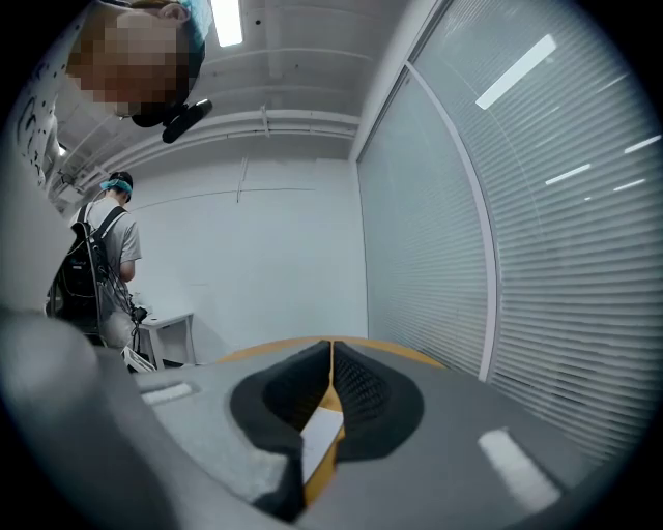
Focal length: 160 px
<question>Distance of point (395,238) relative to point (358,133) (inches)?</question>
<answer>56.8 inches</answer>
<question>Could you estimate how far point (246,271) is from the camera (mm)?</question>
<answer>1574 millimeters</answer>
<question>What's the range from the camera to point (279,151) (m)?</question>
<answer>1.812 meters</answer>
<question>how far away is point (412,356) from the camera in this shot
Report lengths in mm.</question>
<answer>627 millimeters</answer>
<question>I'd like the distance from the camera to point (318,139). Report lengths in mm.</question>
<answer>1930 millimeters</answer>
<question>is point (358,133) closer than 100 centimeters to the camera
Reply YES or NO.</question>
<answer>NO</answer>
